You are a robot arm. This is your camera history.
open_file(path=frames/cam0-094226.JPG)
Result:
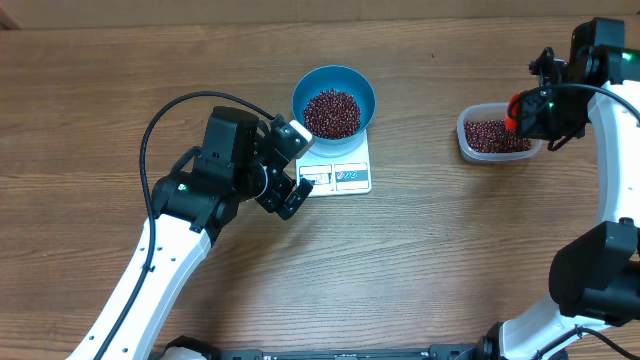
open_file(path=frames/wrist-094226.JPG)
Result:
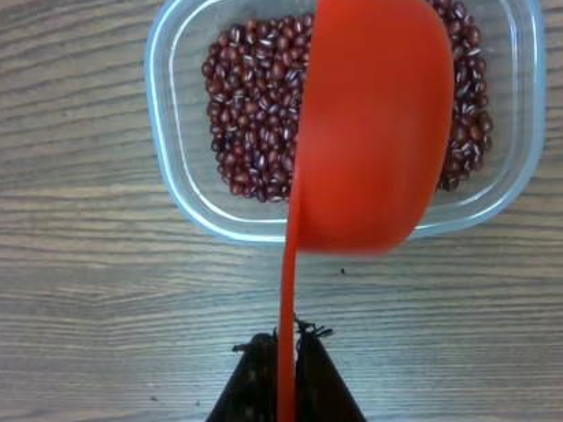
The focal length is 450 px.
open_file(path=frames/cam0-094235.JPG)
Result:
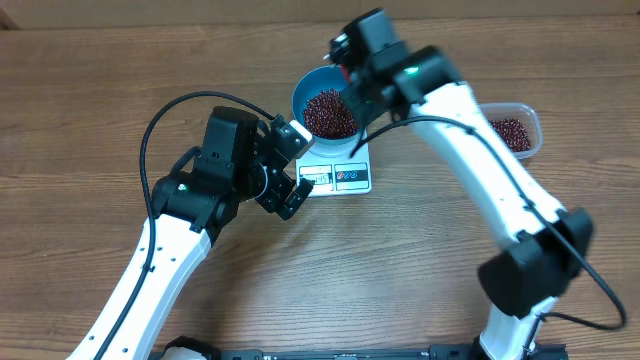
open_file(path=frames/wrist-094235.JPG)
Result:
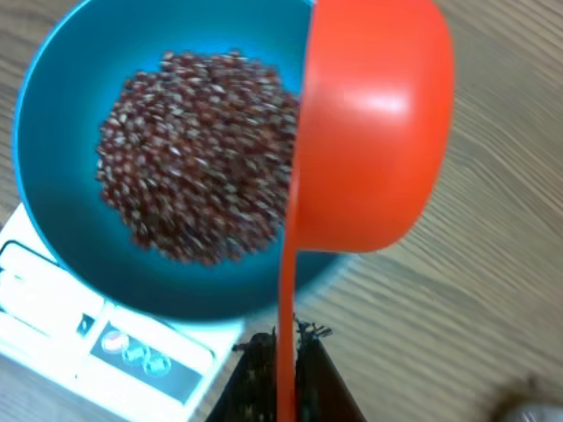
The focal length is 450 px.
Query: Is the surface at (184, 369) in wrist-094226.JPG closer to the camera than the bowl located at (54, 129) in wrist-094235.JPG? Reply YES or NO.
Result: NO
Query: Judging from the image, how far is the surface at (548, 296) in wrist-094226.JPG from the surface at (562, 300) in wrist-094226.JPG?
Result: 0.8 cm
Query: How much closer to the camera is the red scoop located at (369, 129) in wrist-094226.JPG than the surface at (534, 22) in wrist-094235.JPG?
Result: 24.4 cm
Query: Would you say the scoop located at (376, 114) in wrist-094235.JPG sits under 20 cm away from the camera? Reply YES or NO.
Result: YES
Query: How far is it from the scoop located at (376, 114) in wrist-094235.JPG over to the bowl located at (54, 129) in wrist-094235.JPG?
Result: 17.7 cm
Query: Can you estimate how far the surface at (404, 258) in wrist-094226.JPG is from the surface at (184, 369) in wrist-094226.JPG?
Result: 16.5 cm
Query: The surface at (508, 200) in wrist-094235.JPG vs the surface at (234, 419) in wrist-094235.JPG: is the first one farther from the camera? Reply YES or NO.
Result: YES
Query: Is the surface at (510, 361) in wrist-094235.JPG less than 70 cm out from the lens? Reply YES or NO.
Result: YES
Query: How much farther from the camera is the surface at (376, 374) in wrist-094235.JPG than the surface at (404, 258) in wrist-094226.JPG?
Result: 4.8 cm
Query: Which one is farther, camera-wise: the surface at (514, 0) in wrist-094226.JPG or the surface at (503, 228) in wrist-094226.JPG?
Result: The surface at (503, 228) in wrist-094226.JPG
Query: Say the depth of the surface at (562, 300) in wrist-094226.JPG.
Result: 25.6 cm
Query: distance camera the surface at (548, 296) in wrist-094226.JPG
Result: 25.7 cm
